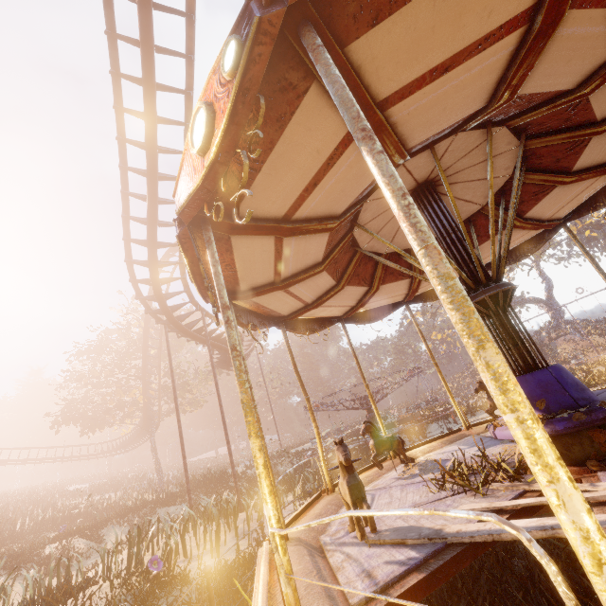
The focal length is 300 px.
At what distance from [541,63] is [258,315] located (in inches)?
207

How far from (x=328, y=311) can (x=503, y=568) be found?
5.20 m

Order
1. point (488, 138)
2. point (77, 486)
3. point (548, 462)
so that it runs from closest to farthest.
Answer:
point (548, 462)
point (488, 138)
point (77, 486)

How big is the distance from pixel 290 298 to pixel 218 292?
2.80 m

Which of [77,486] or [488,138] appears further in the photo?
[77,486]

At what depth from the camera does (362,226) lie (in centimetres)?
468

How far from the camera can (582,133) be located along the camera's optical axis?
157 inches

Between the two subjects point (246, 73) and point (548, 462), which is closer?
point (548, 462)

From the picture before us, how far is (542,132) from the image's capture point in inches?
162

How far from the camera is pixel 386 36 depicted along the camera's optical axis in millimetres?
2135

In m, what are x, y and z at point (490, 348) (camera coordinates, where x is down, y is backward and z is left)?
(0.17, -1.11, -0.68)

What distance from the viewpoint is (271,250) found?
4035 millimetres

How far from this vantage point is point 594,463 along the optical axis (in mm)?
3080

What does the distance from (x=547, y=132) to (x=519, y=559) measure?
6.55 m

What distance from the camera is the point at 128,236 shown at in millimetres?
12305

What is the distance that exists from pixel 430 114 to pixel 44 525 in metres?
31.3

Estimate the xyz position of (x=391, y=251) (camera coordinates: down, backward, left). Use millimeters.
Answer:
(-1053, -6184, -1807)

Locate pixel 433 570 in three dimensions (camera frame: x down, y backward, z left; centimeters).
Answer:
(208, -236, -101)

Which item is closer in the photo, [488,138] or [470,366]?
[488,138]

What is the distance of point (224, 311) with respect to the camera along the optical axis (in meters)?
2.83

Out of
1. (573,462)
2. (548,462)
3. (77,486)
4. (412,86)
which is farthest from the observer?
(77,486)

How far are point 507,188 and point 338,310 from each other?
3936 millimetres

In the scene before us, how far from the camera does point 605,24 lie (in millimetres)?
2529
